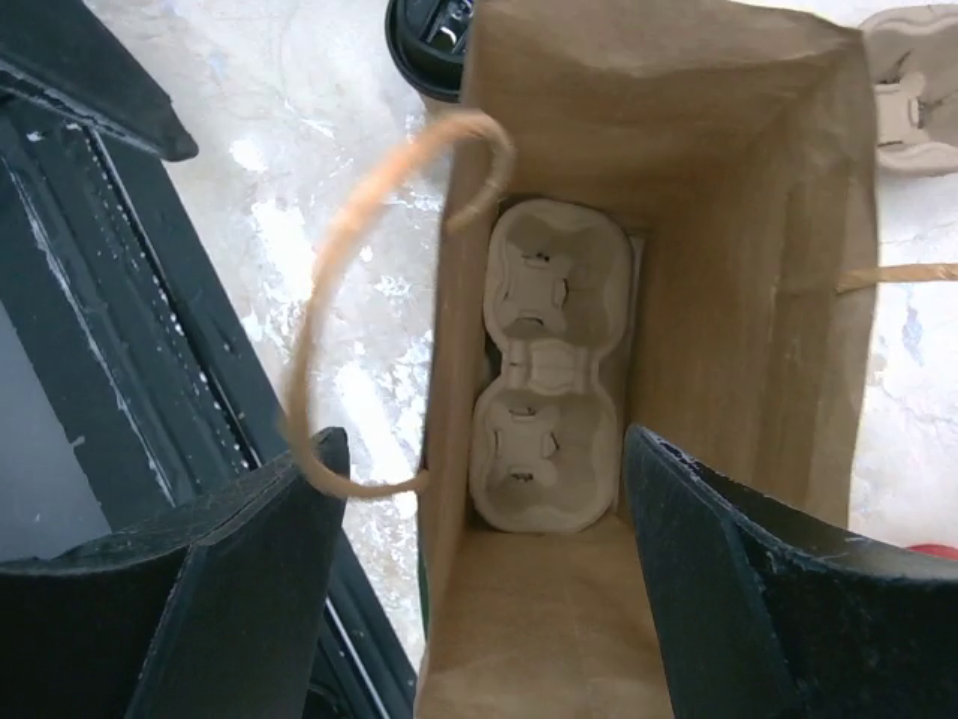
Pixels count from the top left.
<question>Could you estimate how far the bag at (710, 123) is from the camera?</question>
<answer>0.226 metres</answer>
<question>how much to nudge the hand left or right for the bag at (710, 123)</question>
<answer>0.086 metres right</answer>
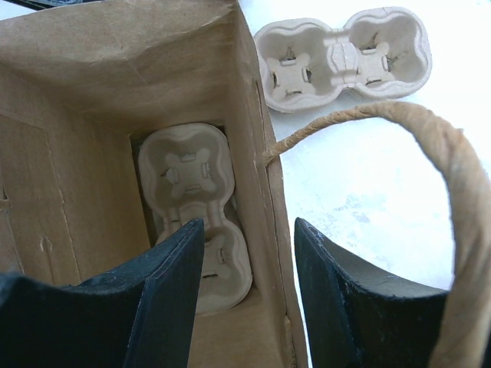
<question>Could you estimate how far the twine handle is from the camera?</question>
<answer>0.036 metres</answer>
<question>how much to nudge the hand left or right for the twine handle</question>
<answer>0.027 metres right</answer>
